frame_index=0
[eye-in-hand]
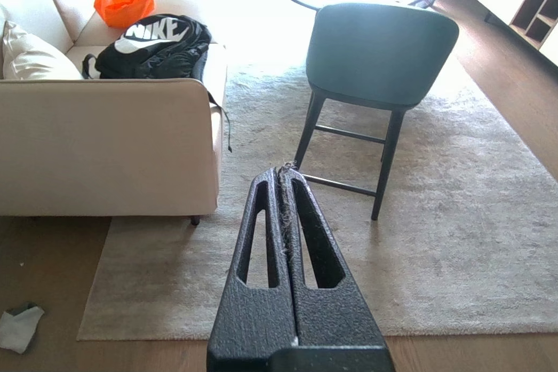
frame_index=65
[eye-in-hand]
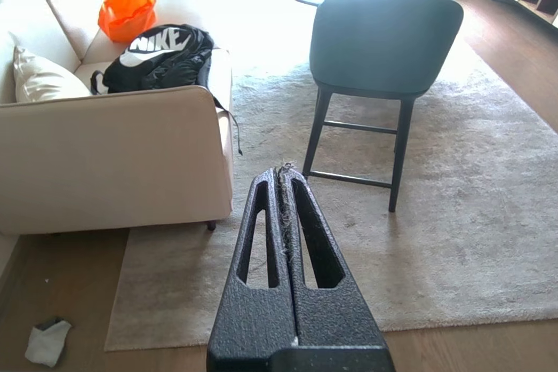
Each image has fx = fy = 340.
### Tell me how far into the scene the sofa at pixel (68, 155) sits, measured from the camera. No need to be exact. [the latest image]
0.97 m

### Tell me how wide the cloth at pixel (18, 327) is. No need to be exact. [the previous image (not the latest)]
0.11 m

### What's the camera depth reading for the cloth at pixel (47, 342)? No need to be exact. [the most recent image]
1.09 m

